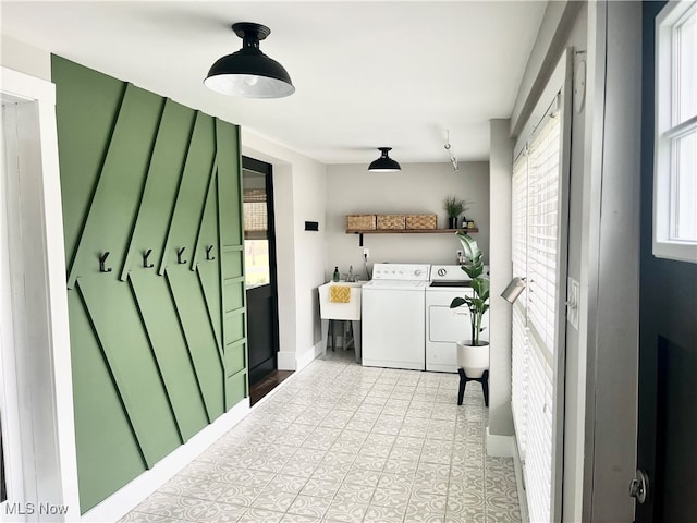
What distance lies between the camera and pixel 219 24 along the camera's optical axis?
70.3 inches

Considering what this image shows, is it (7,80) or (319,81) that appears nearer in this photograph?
(7,80)

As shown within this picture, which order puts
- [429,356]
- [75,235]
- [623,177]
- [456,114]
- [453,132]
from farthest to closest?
[429,356]
[453,132]
[456,114]
[75,235]
[623,177]

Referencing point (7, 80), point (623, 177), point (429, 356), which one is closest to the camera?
point (623, 177)

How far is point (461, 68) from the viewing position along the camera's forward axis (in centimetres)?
228

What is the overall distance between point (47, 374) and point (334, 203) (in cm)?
427

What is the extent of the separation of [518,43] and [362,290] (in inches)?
141

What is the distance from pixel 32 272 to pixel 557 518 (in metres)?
2.16

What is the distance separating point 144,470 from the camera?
2.71 m

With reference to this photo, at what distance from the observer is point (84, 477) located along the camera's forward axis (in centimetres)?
229

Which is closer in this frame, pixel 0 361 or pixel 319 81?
pixel 0 361

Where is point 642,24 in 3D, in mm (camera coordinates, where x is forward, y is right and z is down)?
(1023, 617, -498)

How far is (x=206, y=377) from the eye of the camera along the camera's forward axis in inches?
131

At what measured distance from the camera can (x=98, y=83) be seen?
7.67ft

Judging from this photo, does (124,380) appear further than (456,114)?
No

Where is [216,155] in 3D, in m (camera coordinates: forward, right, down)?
(3.42, -0.93, -0.75)

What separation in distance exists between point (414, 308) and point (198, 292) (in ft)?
8.31

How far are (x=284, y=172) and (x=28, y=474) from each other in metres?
3.37

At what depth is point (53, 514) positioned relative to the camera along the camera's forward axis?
212 cm

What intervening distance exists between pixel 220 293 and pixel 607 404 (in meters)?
2.86

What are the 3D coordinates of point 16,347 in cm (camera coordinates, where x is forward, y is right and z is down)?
(208, -142, 37)

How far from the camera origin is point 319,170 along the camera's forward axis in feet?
18.9

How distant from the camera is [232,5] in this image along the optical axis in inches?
64.3
